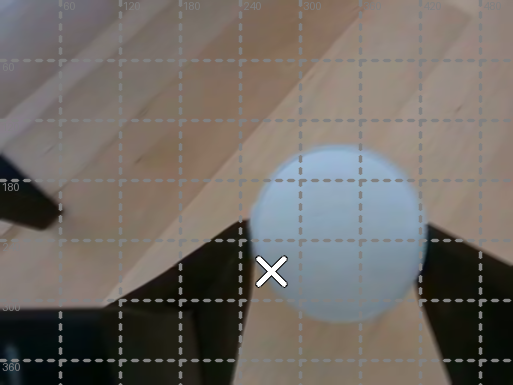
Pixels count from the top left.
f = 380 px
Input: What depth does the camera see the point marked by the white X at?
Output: I'd estimate 0.092 m.
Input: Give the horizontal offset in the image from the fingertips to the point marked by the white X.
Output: It's 0.017 m to the left.
